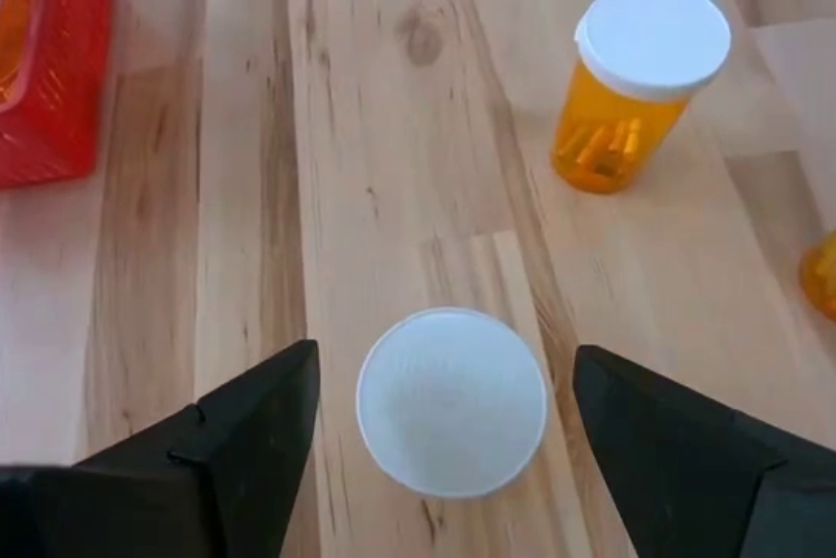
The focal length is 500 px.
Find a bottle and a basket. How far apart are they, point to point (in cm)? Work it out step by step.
Bottle: pixel (650, 44), depth ≈ 15.3 cm
Basket: pixel (11, 144), depth ≈ 19.0 cm
Offset in the image plane ≈ 22.7 cm
Depth offset = 19.0 − 15.3 = 3.7 cm
Total distance = √(offset in the image plane² + depth offset²) = √(22.7² + 3.7²) = 23.0 cm
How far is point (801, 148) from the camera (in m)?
0.212
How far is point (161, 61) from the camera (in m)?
0.250
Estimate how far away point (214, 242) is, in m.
0.210
